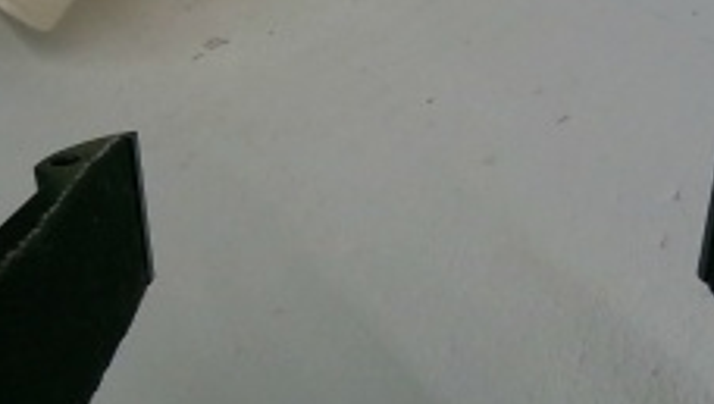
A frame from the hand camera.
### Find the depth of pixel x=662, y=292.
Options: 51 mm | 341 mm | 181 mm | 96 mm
181 mm

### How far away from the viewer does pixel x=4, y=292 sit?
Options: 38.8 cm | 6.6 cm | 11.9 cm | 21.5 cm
6.6 cm

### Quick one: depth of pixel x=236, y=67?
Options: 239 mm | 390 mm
239 mm

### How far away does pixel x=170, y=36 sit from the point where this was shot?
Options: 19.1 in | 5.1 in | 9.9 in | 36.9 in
9.9 in

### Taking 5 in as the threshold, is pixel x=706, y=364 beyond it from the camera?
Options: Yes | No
Yes

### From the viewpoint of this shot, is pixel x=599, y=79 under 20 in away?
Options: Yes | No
Yes

